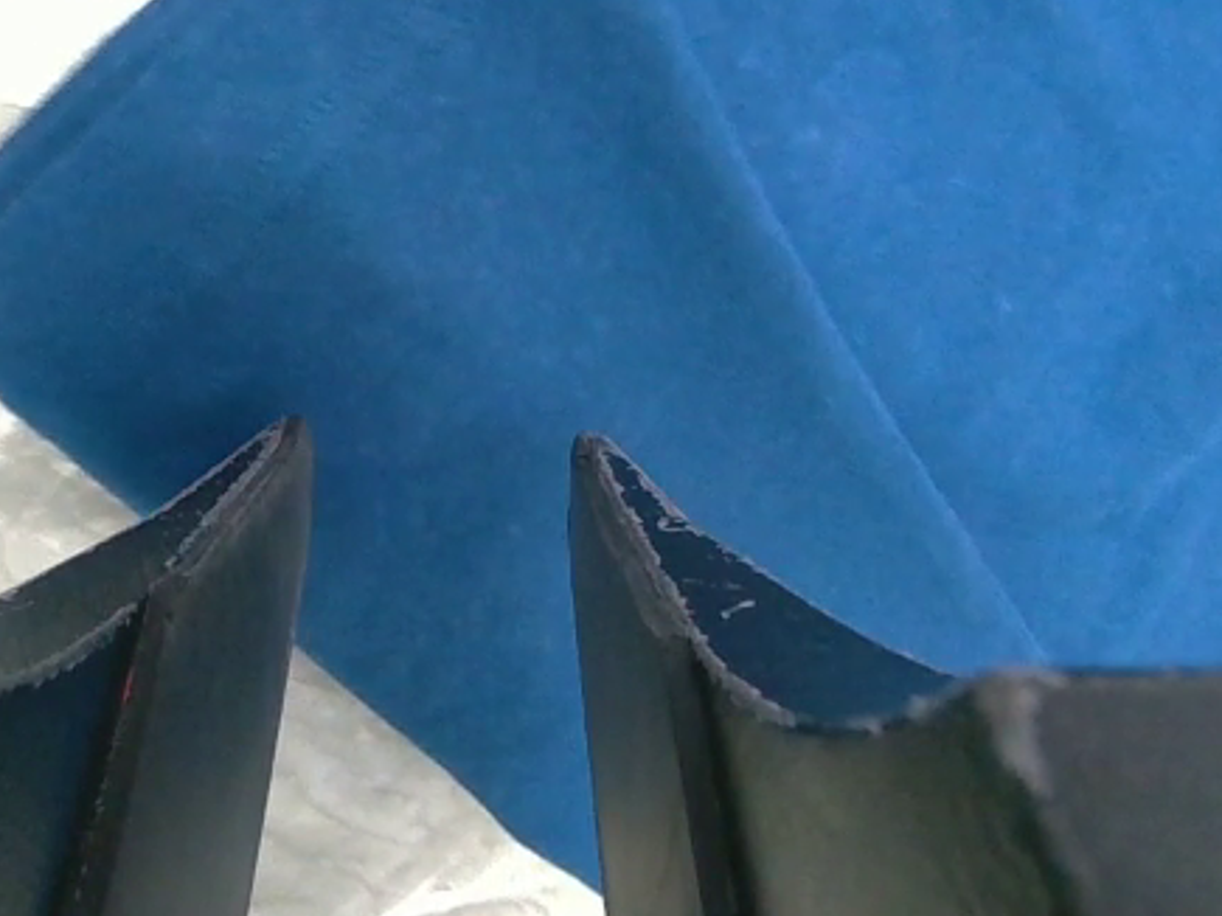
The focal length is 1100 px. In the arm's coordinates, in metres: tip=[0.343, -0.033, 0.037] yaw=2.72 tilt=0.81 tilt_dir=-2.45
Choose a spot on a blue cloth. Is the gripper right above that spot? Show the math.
Blue cloth: pixel (807, 71)
Where the gripper would land: (386, 419)
Offset right in the picture: about 0.074 m
Offset up in the picture: about 0.054 m
Picture right, in the arm's axes = (cos(yaw), sin(yaw)) = (cos(2.72), sin(2.72)) = (-0.912, 0.409)
Picture up, in the arm's axes = (-sin(yaw), cos(yaw)) = (-0.409, -0.912)
Move = offset right * picture right + offset up * picture up = 0.074 * (-0.912, 0.409) + 0.054 * (-0.409, -0.912) = (-0.090, -0.019) m
Target = tip + move = (0.343, -0.033) + (-0.090, -0.019) = (0.253, -0.052) m
Length of the move = sqrt((-0.090)^2 + (-0.019)^2) = 0.092 m
Lined up (within 0.02 m)? 0.092 >= 0.02, so no
